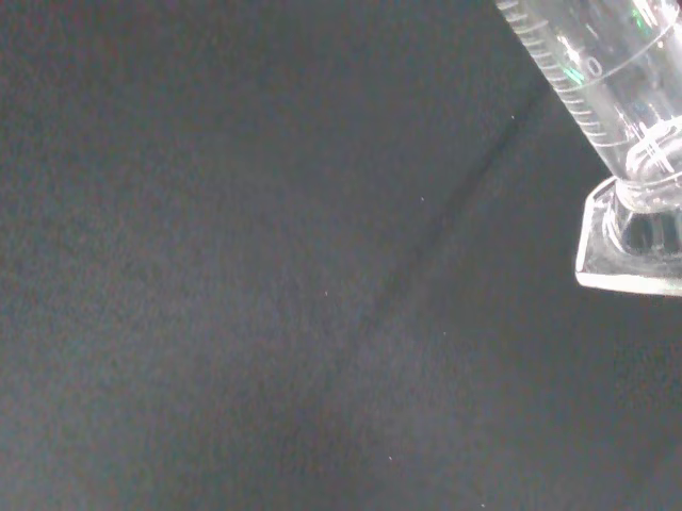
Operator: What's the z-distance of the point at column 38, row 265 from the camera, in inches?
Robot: 11.0 in.
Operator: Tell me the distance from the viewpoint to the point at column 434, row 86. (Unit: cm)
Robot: 30.5 cm.
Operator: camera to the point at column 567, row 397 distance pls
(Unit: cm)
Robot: 38.0 cm.
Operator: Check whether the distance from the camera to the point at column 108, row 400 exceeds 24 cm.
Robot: Yes.
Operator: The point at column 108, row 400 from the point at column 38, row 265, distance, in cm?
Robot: 7.1 cm.
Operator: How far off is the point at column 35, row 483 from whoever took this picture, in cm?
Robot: 30.5 cm.
